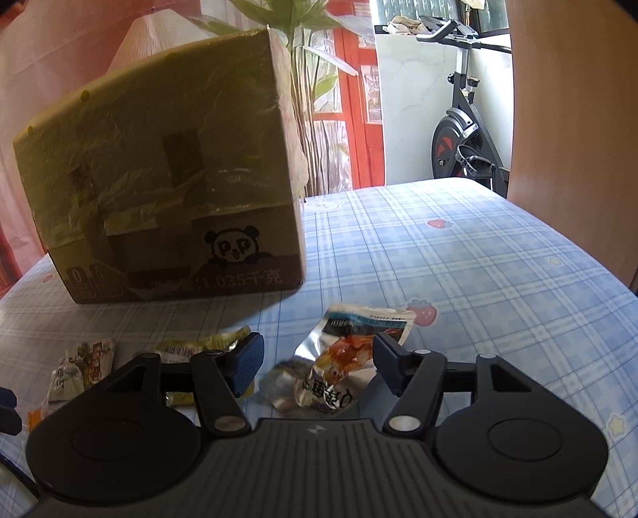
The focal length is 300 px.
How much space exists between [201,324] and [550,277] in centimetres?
32.6

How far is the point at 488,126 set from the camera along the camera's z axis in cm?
111.0

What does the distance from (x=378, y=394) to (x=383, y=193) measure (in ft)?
1.151

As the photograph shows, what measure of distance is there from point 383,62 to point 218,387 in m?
1.691

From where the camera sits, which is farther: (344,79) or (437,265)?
(344,79)

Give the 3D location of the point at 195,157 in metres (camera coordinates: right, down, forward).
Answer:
(-0.089, -0.080, 0.195)

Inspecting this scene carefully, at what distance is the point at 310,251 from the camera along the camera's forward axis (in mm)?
319

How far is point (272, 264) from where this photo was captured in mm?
248

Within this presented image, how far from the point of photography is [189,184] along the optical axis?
20.5 centimetres

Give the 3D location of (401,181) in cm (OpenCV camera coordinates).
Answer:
(48.0, -48.5, 160.5)

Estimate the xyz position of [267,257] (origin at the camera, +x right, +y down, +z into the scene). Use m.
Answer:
(-0.041, -0.008, 0.245)

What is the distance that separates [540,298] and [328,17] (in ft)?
2.199

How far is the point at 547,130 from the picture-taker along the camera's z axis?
29.9 cm

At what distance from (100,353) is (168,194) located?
149mm

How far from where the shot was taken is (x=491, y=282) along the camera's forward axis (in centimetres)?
23.3

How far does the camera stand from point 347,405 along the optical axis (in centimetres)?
15.7

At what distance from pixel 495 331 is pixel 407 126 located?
1.551 meters

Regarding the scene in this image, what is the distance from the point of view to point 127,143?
0.603 ft

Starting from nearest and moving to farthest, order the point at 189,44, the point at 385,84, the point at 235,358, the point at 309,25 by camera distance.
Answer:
the point at 235,358 → the point at 189,44 → the point at 309,25 → the point at 385,84

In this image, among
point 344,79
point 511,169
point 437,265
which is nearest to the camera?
point 437,265

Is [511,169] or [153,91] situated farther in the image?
[511,169]

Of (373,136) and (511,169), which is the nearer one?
(511,169)

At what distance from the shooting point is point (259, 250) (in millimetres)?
241
